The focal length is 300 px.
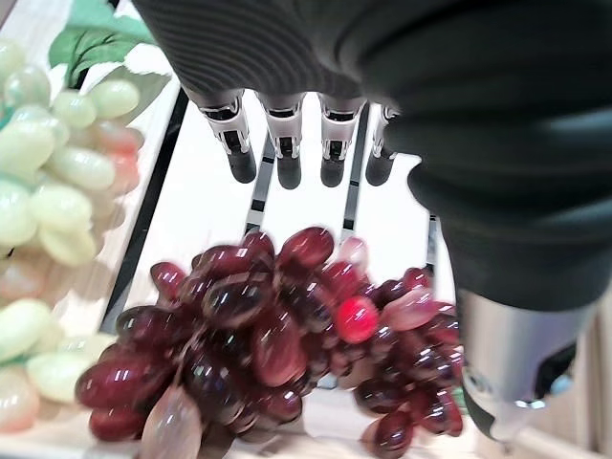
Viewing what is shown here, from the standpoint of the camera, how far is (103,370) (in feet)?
0.431

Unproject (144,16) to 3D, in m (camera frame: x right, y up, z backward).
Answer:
(-0.037, 0.052, -0.066)

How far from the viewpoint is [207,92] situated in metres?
0.090

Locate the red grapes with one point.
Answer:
(276, 344)

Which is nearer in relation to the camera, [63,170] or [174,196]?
[63,170]

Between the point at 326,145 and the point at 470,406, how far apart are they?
4.90 inches

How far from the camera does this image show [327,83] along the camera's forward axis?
8.0cm

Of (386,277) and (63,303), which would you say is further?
(386,277)

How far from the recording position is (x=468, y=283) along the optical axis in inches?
2.79

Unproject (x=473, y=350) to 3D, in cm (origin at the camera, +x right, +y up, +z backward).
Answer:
(4.3, -2.7, -7.9)

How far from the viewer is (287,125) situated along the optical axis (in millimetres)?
132

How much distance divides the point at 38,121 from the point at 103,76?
0.328 feet

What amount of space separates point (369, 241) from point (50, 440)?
23.6cm

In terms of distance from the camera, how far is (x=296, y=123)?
0.133m

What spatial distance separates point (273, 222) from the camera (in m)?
0.256

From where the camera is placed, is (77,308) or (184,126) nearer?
(77,308)

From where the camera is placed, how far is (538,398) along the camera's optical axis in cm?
7.5

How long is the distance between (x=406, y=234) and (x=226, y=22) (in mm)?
248
